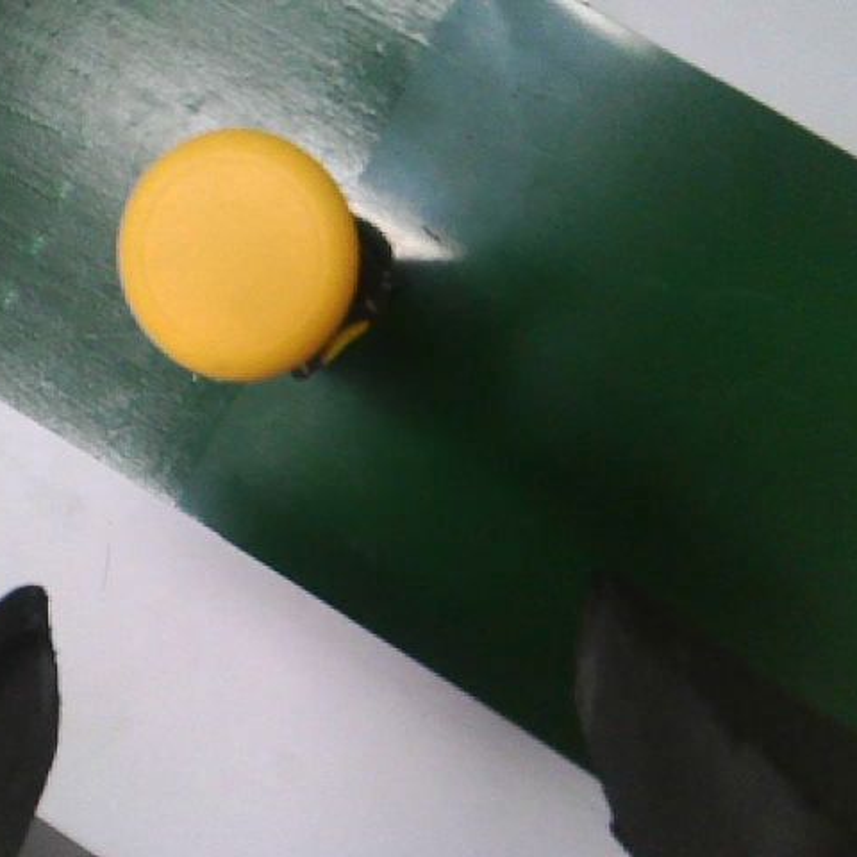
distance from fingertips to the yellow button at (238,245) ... 0.054 meters
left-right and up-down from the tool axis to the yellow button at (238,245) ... left: 0.013 meters / up: 0.051 meters
